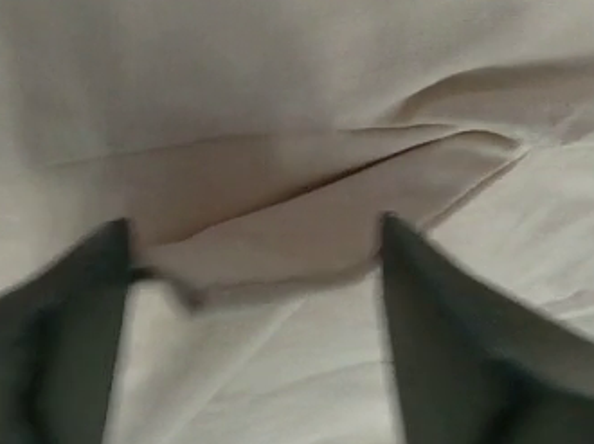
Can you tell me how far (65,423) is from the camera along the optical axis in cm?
10.2

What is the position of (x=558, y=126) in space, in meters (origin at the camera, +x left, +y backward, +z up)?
(-0.068, -0.186, 0.025)

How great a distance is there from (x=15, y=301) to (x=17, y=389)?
21 millimetres

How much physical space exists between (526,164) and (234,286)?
8.6cm

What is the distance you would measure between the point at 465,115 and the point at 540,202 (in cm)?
4.5

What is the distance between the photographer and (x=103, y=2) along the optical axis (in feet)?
0.457

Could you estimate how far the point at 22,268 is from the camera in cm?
18.3

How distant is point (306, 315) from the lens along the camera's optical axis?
21.8 centimetres

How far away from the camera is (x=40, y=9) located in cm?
13.8

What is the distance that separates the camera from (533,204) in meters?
0.205

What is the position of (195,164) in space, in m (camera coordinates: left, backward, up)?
(0.025, -0.172, 0.014)

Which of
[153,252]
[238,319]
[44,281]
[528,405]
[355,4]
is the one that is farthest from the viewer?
[238,319]

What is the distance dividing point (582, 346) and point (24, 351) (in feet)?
0.224

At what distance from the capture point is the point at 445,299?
106 millimetres

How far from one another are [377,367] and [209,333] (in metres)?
0.061

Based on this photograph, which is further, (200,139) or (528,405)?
(200,139)

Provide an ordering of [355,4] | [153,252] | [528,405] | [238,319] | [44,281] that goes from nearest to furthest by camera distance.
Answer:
[528,405], [44,281], [355,4], [153,252], [238,319]

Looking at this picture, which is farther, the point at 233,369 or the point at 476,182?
the point at 233,369

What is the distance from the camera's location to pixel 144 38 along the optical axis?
14.7cm

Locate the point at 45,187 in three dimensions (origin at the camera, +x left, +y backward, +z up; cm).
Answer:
(6.1, -16.8, 0.8)

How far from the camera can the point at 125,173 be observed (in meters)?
0.169

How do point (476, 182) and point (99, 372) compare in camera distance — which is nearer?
point (99, 372)

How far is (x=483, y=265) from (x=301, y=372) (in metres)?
0.068
